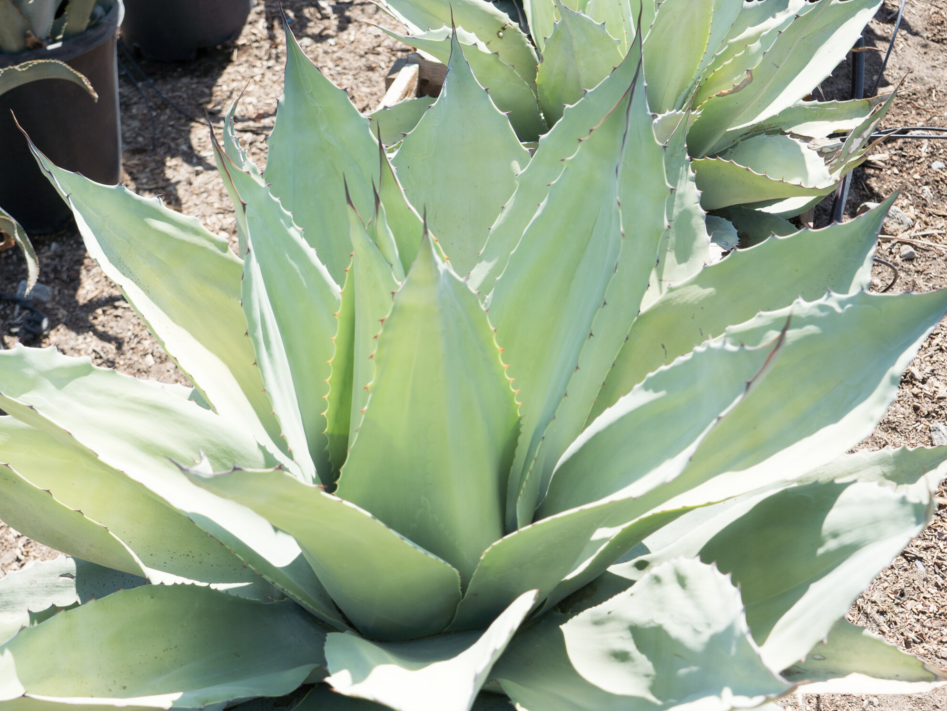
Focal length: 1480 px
**Question:** Distance of the plastic nursery pot located at x=48, y=129 from the lens? In cm, please.
**Answer:** Somewhere near 207.2 cm.

**Question:** Report the depth difference of the point at x=745, y=214 with respect to the point at x=82, y=422. In cm, please.
**Answer:** Close to 43.8 cm.

**Question:** How far from the camera would you say the point at x=397, y=444 is? In cm, please.
**Answer:** Roughly 83.0 cm from the viewpoint.

**Question:** Determine whether the point at x=189, y=645 is positioned at a distance of less than 59 cm from the camera. (Y/N)
**Answer:** N

**Question:** If I drew a straight line from the point at x=189, y=645 to the plastic nursery pot located at x=48, y=129, how long would it be? In cm, please.
**Answer:** 138.4 cm or so.

**Question:** Please determine how far apart the point at x=745, y=214 and the point at x=397, y=444 are. In cm, please.
**Answer:** I'd say 64.0 cm.

